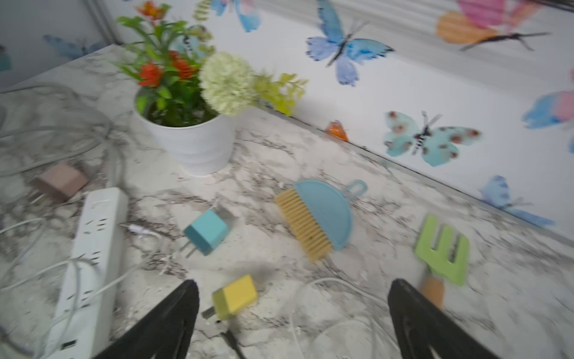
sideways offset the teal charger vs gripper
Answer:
11.1 cm left.
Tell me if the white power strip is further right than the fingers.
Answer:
No.
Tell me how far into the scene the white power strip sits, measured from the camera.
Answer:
25.1 cm.
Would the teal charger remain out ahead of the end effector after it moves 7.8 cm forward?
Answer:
Yes.
